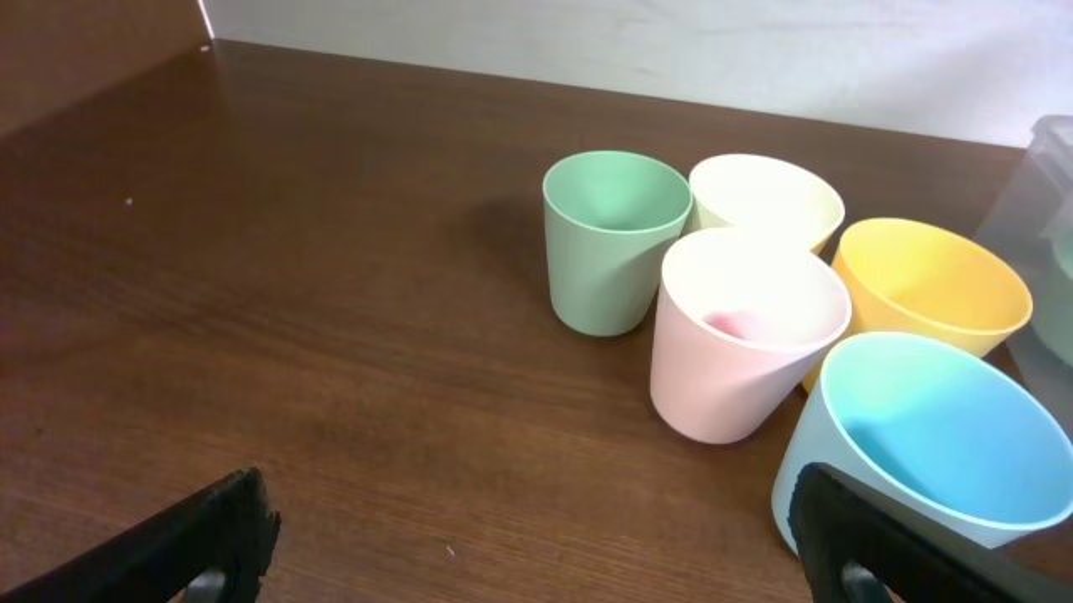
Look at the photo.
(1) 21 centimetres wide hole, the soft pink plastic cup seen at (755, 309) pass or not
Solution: Yes.
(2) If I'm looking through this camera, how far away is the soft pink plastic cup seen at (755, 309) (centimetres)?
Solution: 27.0 centimetres.
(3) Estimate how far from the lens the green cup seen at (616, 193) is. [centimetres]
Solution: 31.1 centimetres.
